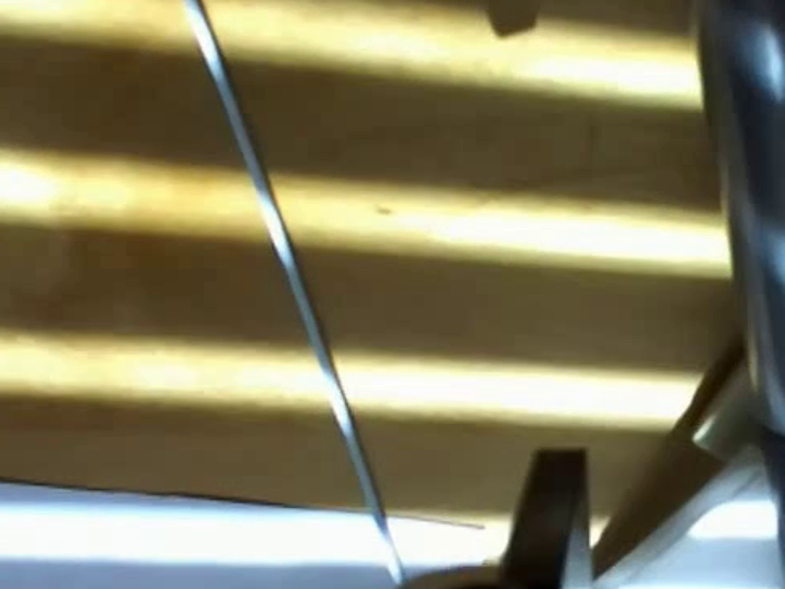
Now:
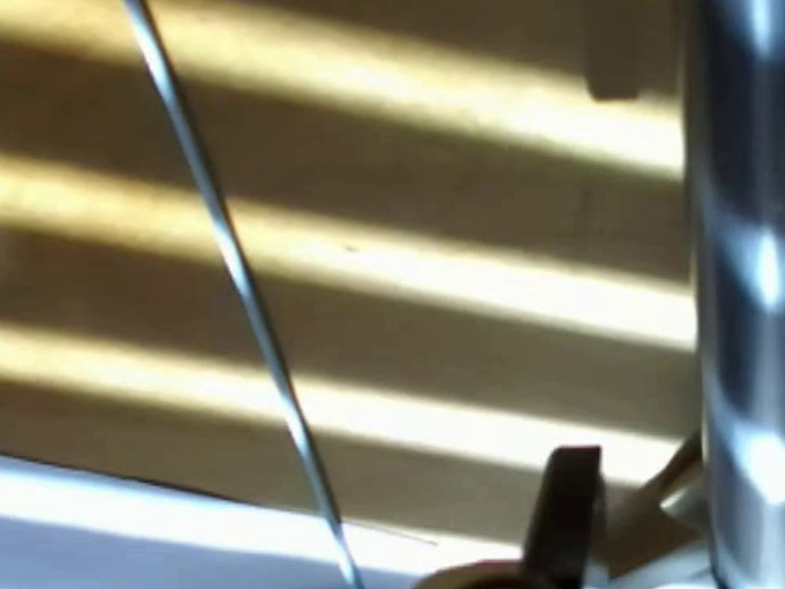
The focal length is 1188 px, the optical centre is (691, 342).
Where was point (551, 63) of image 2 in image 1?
[549, 13]
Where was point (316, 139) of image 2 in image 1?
[349, 106]
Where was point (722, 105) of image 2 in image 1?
out of view
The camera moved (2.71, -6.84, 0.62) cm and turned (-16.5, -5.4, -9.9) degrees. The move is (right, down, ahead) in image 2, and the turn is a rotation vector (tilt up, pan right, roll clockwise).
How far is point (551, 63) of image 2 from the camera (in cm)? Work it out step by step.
Same point in image 1: (549, 13)
Lens distortion: small
Without the rotation = (549, 13) rotated by (16.5, 5.4, 9.9) degrees = (749, -409)
Disparity in y = -409 - 63 = -472 px
Pixels from centre = -409 - 342 = -751 px
Depth = (focal length · move down - pixels from centre · move ahead) / disparity = (1188 · (-6.84) - (-751) · 0.62) / (-472) = (-8125.92 - (-465.62)) / (-472) = -7660.3 / (-472) = 16.2 cm
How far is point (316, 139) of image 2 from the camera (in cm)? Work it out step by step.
Same point in image 1: (349, 106)
Lens distortion: small
Without the rotation = (349, 106) rotated by (16.5, 5.4, 9.9) degrees = (517, -325)
Disparity in y = -325 - 139 = -464 px
Pixels from centre = -325 - 342 = -667 px
Depth = (focal length · move down - pixels from centre · move ahead) / disparity = (1188 · (-6.84) - (-667) · 0.62) / (-464) = (-8125.92 - (-413.54)) / (-464) = -7712.38 / (-464) = 16.6 cm
